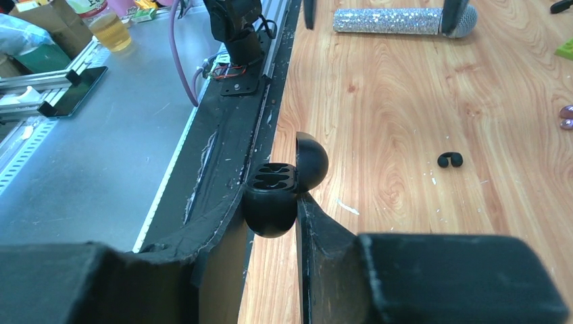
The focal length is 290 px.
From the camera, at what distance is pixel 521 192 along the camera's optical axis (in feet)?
1.013

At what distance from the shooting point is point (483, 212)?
307 millimetres

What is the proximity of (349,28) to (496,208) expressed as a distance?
0.393 metres

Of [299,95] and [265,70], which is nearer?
[299,95]

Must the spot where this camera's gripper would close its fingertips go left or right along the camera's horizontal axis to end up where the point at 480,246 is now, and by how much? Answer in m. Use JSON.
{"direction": "right", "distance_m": 0.031}

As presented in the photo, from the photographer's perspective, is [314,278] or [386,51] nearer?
[314,278]

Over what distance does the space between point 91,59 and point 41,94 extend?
0.150 metres

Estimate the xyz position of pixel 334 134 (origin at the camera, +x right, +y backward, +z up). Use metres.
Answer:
(0.074, -0.418, 0.037)

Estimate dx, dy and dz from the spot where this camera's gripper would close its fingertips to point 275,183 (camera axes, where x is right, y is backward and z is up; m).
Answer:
(0.002, 0.023, 0.008)

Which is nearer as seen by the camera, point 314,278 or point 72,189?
point 314,278

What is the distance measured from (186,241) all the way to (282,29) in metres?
0.636

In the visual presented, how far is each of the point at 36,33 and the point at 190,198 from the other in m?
2.982

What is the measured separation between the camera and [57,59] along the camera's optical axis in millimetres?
2532

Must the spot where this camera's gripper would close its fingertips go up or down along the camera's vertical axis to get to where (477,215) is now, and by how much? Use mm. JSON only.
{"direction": "down", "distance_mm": 41}

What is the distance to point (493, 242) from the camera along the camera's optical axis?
0.121 feet

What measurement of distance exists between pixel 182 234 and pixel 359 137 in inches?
13.94

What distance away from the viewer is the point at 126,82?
65.0 cm

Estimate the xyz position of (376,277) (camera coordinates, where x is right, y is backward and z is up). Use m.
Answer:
(0.010, -0.031, -0.013)

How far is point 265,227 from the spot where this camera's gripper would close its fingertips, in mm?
55

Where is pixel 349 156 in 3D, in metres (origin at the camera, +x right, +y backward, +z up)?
(0.088, -0.390, 0.005)

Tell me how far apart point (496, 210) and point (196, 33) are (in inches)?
27.52

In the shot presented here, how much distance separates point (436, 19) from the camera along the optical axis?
460mm

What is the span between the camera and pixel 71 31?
2.465 meters

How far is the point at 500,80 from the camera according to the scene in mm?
403

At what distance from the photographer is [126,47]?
757mm

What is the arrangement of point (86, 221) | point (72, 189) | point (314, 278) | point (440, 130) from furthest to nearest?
point (72, 189)
point (86, 221)
point (440, 130)
point (314, 278)

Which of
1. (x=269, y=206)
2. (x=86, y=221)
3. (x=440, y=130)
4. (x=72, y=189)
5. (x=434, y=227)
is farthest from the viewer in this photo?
(x=72, y=189)
